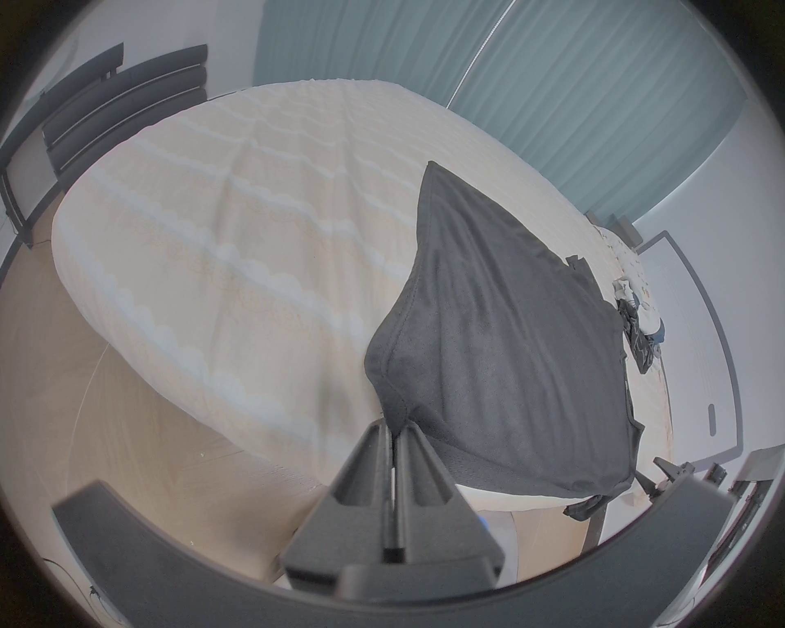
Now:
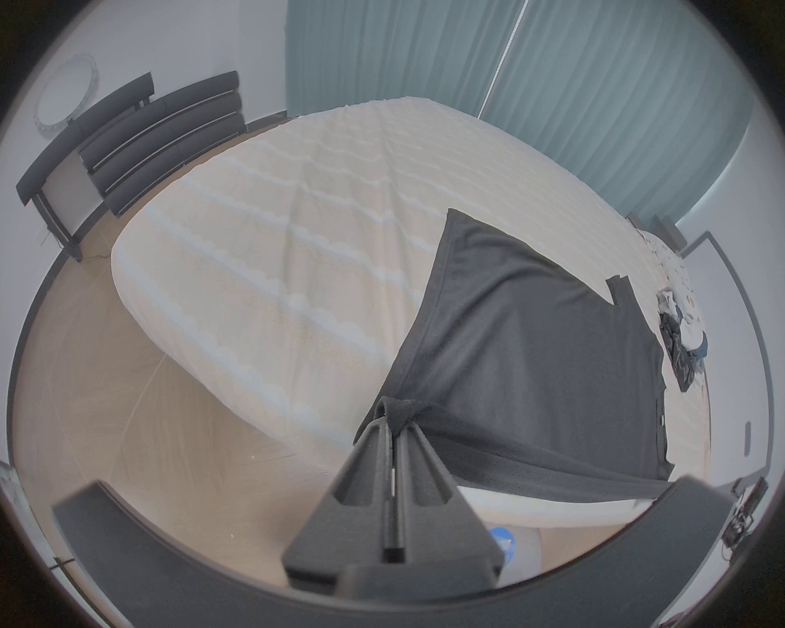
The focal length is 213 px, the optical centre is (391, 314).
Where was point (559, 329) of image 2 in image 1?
[523, 298]
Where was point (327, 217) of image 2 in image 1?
[273, 170]
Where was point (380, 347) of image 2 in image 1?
[321, 302]
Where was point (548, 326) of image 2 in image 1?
[512, 294]
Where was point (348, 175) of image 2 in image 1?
[302, 135]
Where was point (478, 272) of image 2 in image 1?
[436, 233]
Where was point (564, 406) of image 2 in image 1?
[534, 376]
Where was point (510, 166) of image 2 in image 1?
[473, 149]
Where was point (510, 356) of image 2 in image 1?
[474, 320]
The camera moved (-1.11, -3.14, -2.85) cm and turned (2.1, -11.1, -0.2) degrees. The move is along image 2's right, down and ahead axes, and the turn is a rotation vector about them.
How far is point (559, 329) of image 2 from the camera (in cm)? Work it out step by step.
In image 1: (523, 298)
Lens distortion: too large to triangulate
Depth ≈ 23.6 cm
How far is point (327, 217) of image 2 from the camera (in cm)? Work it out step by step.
In image 1: (273, 170)
Lens distortion: too large to triangulate
Depth ≈ 24.3 cm
